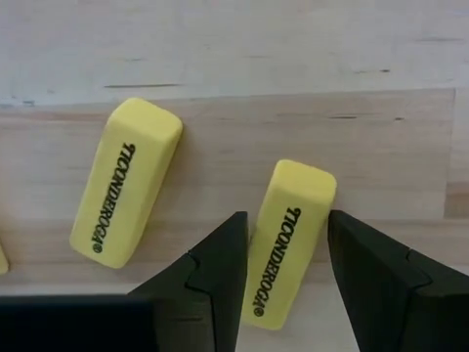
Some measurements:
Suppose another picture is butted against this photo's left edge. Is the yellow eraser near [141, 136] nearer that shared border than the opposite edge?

yes

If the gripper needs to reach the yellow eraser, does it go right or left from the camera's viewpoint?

left

